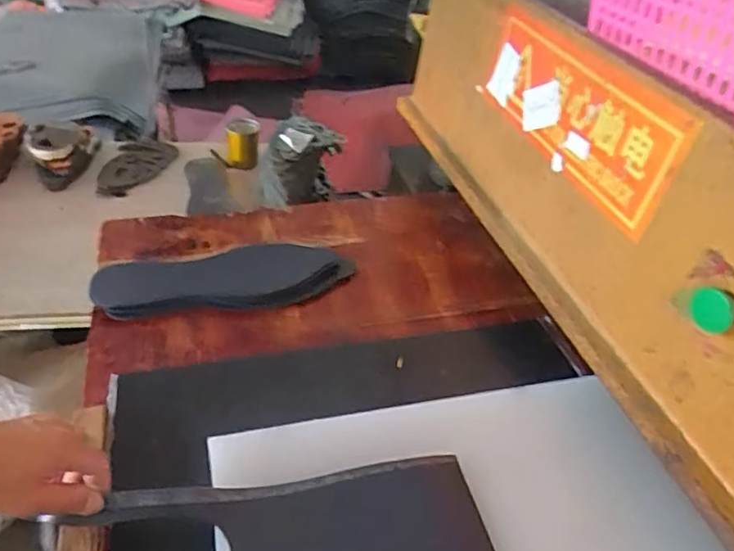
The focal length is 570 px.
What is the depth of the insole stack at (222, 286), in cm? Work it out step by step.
Edge pixels: (88, 290), (355, 268)
Real size ≈ 37.1 cm
Size in pixels = √((355 − 88)² + (290 − 268)²) = 268 px
Depth = focal length × real size / size in pixels = 570 × 37.1 / 268 = 78.9 cm
